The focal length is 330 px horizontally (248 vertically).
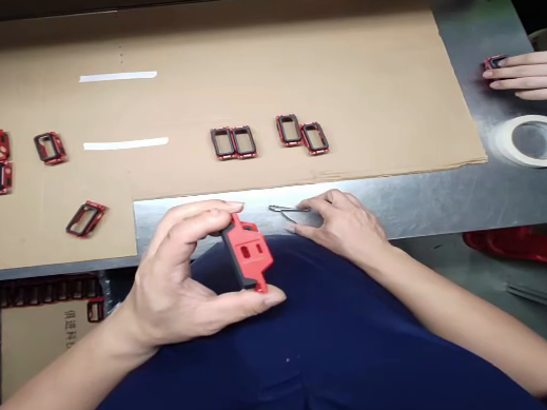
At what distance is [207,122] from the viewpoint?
499 millimetres

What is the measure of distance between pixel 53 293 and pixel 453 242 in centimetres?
134.0

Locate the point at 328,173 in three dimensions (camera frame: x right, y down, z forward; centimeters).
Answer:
(8.3, -6.8, 52.5)

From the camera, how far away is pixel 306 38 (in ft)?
1.672

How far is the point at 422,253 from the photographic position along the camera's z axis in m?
1.411

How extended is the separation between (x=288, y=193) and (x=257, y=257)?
12.22 inches

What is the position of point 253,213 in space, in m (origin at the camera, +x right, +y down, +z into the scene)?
(-0.033, 0.013, 0.515)

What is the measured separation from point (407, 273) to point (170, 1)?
2.076ft

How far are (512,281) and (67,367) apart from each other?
1.654 metres

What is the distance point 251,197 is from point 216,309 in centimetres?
29.9

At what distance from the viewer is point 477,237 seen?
4.480 feet

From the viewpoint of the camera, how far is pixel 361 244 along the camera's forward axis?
0.436 meters

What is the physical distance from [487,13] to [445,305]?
2.013 ft

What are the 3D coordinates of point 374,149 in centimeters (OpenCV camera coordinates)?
(15.5, -11.6, 52.3)

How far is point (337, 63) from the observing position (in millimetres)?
506

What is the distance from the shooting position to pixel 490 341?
37.4 cm

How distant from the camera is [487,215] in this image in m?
0.555

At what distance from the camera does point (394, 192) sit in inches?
21.17
